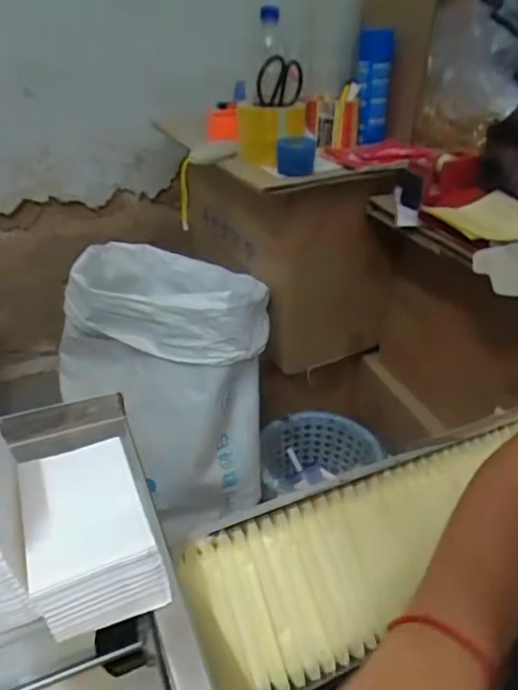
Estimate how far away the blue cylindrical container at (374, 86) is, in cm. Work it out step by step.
Edge pixels: (378, 27), (369, 144)
Physical size ≈ 21.3 cm
Size in pixels = √((378 − 369)² + (144 − 27)²) = 117 px
Focal length ≈ 510 px
Distance = focal length × physical size ÷ size in pixels = 510 × 21.3 ÷ 117 = 92.8 cm
